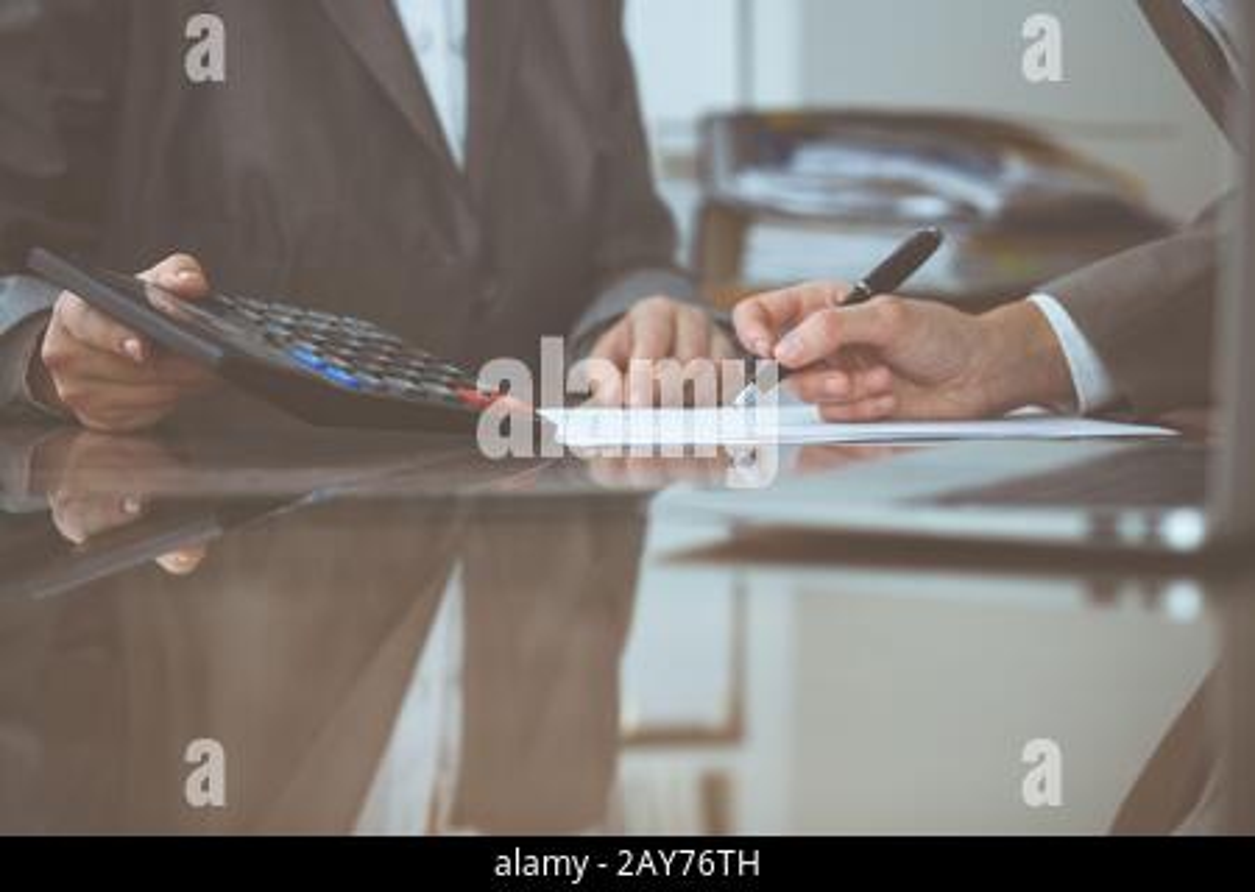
Question: How far from the camera would you say the white shirt cuff seen at column 1080, row 358 is?
1) 1138 mm
2) 679 mm
3) 1908 mm
Answer: 1) 1138 mm

Question: What width must the gripper clear to close on the black pen seen at column 874, row 285 (mm)?
Answer: 12 mm

Question: The white paper document seen at column 810, row 427 — depth?
1) 1012 mm
2) 689 mm
3) 1486 mm
4) 2184 mm
Answer: 1) 1012 mm

Question: How far back from the lens is the black pen seen at column 874, row 285?
1) 1144 mm
2) 1797 mm
3) 729 mm
Answer: 1) 1144 mm

